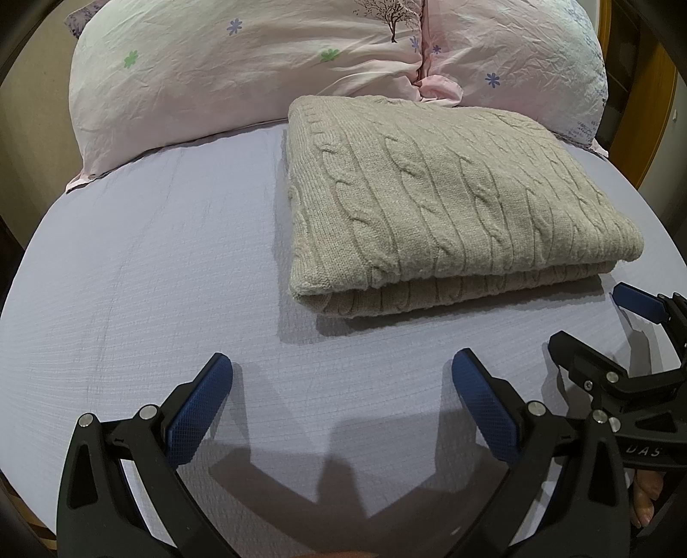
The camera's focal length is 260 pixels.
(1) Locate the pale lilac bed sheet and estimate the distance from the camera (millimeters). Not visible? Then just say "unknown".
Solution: <150, 266>, 140 mm
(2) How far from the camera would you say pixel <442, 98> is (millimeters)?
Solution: 286
